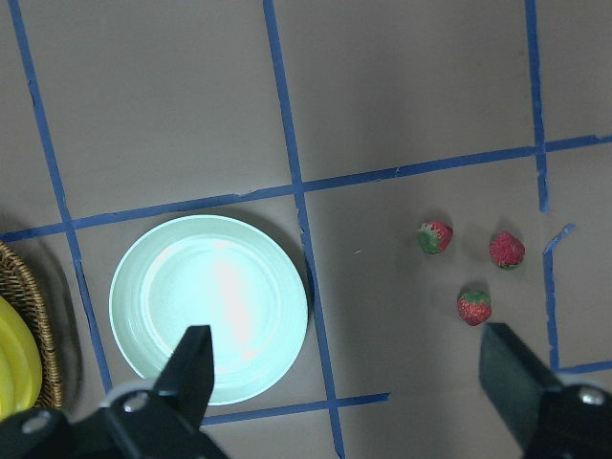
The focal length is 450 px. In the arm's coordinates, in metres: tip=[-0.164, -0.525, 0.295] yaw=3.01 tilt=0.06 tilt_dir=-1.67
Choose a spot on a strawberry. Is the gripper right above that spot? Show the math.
Strawberry: at (472, 303)
Going straight down, the gripper lands at: (332, 224)
Gap right in the picture ≈ 0.136 m
Gap up in the picture ≈ -0.077 m
Picture right, in the arm's axes = (cos(yaw), sin(yaw)) = (cos(3.01), sin(3.01)) = (-0.991, 0.131)
Picture up, in the arm's axes = (-sin(yaw), cos(yaw)) = (-0.131, -0.991)
Move = gap right · picture right + gap up · picture up = 0.136 · (-0.991, 0.131) + (-0.077) · (-0.131, -0.991) = (-0.125, 0.094) m
Target = tip + move = (-0.164, -0.525) + (-0.125, 0.094) = (-0.289, -0.431) m
Distance to move = √((-0.125)² + 0.094²) = 0.156 m
Lined up (within 0.02 m)? 0.156 ≥ 0.02, so no
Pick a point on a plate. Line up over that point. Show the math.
Plate: at (201, 270)
Going straight down, the gripper lands at: (332, 224)
Gap right in the picture ≈ -0.133 m
Gap up in the picture ≈ -0.045 m
Picture right, in the arm's axes = (cos(yaw), sin(yaw)) = (cos(3.01), sin(3.01)) = (-0.991, 0.131)
Picture up, in the arm's axes = (-sin(yaw), cos(yaw)) = (-0.131, -0.991)
Move = gap right · picture right + gap up · picture up = -0.133 · (-0.991, 0.131) + (-0.045) · (-0.131, -0.991) = (0.138, 0.027) m
Target = tip + move = (-0.164, -0.525) + (0.138, 0.027) = (-0.026, -0.498) m
Distance to move = √(0.138² + 0.027²) = 0.141 m
Lined up already (within 0.02 m)? 0.141 ≥ 0.02, so no
